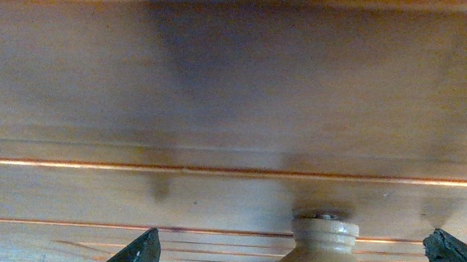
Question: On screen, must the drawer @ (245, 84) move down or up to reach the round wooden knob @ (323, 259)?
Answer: Down.

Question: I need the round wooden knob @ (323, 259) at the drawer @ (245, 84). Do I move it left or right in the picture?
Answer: Left.

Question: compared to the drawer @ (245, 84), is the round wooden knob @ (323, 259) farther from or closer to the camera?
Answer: Farther.

